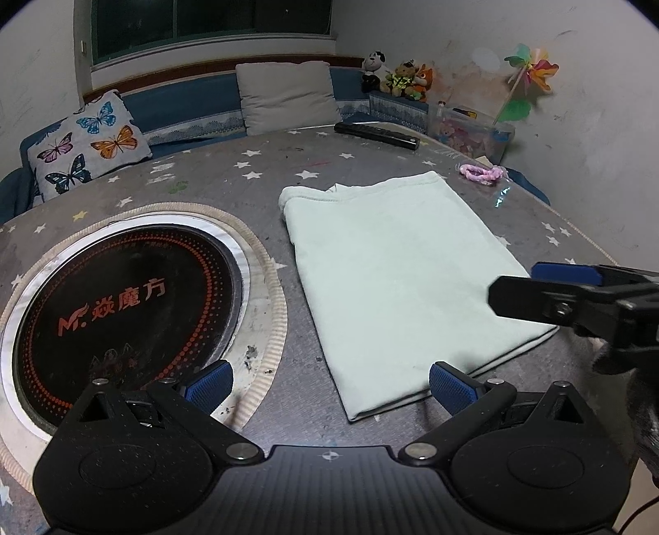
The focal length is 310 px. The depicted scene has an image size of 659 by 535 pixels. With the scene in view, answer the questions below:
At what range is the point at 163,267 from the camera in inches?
9.59

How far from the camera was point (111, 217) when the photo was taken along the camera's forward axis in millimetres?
295

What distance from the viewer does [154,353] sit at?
183mm

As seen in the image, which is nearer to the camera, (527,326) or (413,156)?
(527,326)

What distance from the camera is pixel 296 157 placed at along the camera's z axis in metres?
0.423

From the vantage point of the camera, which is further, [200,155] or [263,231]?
[200,155]

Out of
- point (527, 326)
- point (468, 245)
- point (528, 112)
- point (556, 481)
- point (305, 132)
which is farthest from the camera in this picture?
point (528, 112)

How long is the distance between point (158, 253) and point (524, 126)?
167.1cm

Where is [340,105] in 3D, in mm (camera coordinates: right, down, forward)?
(49, -1214, 1768)

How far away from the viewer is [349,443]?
0.150m

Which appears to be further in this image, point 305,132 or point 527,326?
point 305,132

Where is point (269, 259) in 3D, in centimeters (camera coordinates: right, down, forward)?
(-5.4, -2.5, 25.5)

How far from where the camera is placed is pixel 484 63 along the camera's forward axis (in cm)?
117.8

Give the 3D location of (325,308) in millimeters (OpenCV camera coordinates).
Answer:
(-5, 13, 200)

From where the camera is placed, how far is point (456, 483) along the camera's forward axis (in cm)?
4.7

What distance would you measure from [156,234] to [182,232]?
0.031m

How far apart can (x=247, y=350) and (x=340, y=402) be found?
0.069 meters

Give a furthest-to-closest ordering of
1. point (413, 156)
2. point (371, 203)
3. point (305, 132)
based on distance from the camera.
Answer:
point (305, 132), point (413, 156), point (371, 203)

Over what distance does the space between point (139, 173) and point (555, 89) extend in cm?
164.5

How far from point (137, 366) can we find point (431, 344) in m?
0.197

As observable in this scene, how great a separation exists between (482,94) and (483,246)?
164.4cm

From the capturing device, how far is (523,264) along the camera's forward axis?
27.8cm

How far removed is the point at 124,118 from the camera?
1.084 metres
